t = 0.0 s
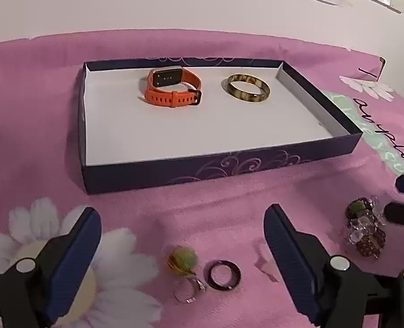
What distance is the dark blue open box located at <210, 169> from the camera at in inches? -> 8.9 inches
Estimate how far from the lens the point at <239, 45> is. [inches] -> 17.2 inches
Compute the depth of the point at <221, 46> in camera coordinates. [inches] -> 16.7 inches
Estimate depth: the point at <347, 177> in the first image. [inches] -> 10.5 inches
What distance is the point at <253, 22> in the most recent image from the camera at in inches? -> 17.1 inches
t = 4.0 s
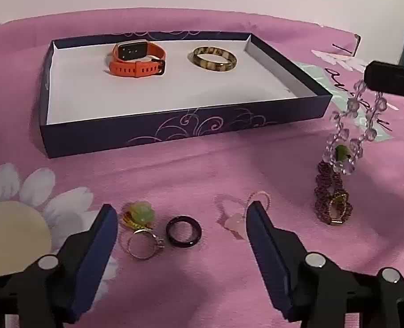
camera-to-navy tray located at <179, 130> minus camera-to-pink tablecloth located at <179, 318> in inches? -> 3.7 inches
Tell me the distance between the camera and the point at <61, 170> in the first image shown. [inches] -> 8.3 inches
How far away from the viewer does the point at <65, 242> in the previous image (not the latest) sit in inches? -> 3.3 inches
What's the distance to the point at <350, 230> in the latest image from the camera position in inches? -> 7.4 inches
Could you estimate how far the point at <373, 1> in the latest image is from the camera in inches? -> 22.0 inches
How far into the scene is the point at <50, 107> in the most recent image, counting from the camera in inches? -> 9.1 inches
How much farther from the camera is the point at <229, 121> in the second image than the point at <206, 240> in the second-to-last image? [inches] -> 1.9 inches
